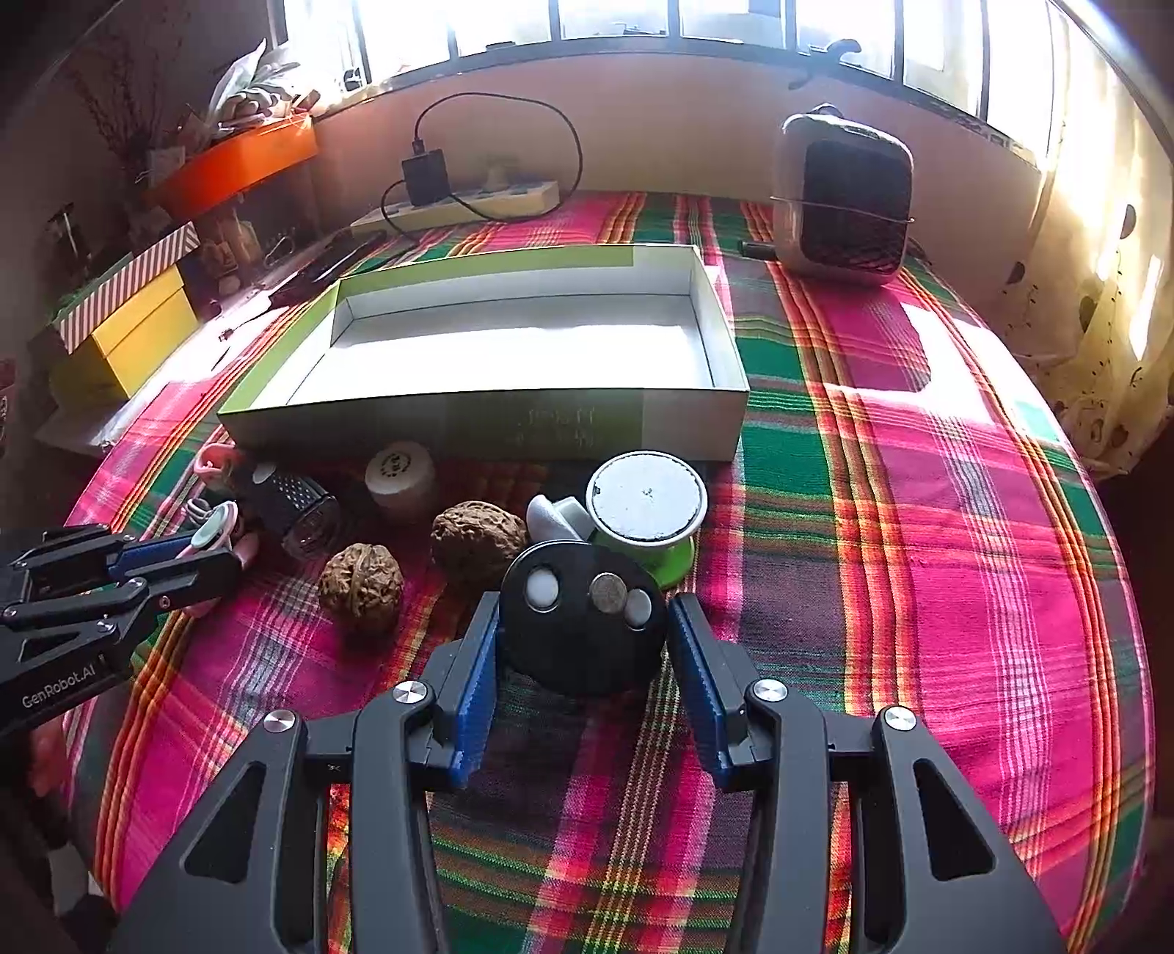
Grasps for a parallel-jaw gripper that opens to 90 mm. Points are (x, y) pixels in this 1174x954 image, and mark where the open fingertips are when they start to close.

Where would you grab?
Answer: [[325, 663], [412, 535]]

